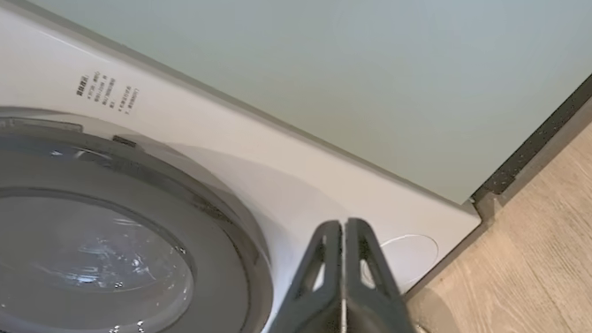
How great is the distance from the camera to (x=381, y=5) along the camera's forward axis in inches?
14.41

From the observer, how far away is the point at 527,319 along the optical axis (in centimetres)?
47.6

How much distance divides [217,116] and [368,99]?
0.144 meters

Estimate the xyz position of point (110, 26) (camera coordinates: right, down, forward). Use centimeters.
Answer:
(-14.5, -10.9, 35.4)

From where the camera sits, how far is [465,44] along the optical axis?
15.62 inches

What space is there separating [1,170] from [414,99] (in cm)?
37.7

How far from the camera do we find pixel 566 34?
40.3cm

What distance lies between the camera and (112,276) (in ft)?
1.843

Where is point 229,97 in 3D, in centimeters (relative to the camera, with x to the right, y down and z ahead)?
(-6.1, -6.3, 41.0)

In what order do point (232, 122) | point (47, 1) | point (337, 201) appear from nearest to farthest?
point (47, 1) < point (232, 122) < point (337, 201)

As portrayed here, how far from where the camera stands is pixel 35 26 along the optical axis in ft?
1.142

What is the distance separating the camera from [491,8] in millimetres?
378

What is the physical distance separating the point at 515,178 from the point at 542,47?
215 millimetres

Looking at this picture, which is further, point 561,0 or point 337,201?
point 337,201

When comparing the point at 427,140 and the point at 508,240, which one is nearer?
the point at 427,140

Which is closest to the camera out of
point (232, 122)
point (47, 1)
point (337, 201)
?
point (47, 1)

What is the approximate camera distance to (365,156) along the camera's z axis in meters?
0.463

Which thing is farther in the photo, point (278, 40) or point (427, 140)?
point (427, 140)

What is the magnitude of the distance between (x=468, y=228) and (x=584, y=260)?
15.0cm

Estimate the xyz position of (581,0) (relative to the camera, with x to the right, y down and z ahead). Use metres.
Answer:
(0.273, -0.160, 0.382)

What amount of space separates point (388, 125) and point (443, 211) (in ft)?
0.541

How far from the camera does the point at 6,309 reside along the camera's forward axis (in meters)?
0.576

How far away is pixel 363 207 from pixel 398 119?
0.123m
